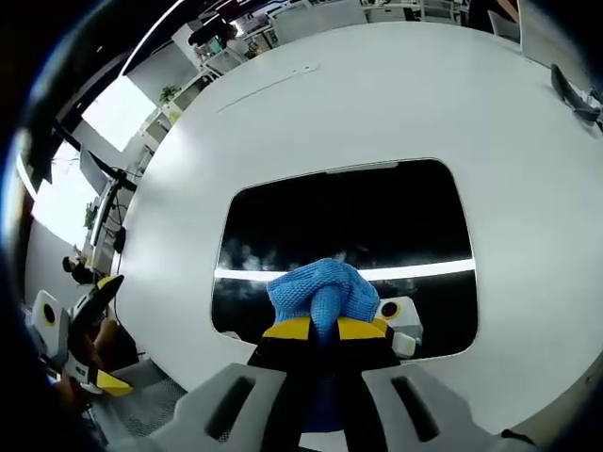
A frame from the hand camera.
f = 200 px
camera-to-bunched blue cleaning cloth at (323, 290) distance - 10.4 cm
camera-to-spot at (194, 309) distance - 18.8 cm
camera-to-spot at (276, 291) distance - 11.0 cm
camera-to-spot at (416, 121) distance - 17.9 cm
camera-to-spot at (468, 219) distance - 12.2 cm
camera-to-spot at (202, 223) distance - 23.9 cm
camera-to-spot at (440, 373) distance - 9.0 cm
